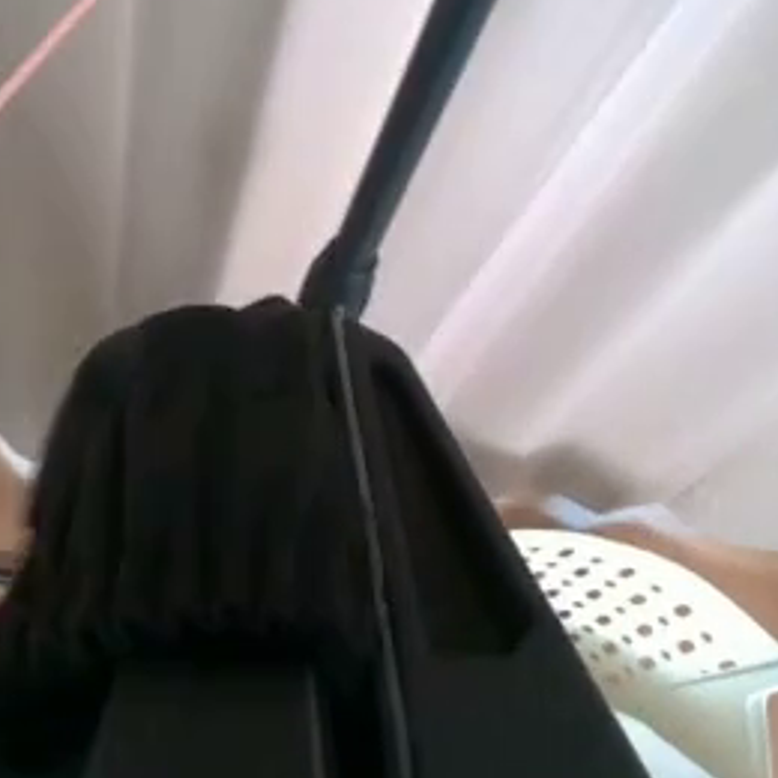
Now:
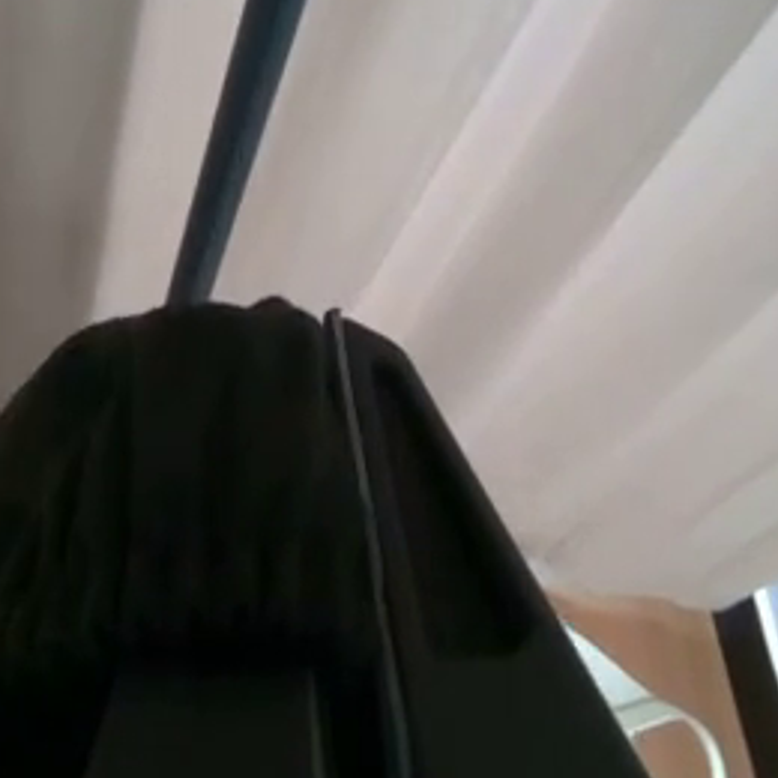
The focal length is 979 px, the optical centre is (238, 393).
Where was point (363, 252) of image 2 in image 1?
[516, 172]
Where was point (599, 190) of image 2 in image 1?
out of view
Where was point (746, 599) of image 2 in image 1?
out of view
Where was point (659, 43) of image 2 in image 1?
out of view
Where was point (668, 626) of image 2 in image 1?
out of view
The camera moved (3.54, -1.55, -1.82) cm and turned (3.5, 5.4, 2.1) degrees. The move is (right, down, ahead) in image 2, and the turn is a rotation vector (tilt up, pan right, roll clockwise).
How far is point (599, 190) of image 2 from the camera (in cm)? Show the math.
Same point in image 1: out of view, so can't triangulate
Depth by eye: about 74.4 cm
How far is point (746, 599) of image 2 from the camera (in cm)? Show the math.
Same point in image 1: out of view, so can't triangulate
Depth by eye: about 143.3 cm
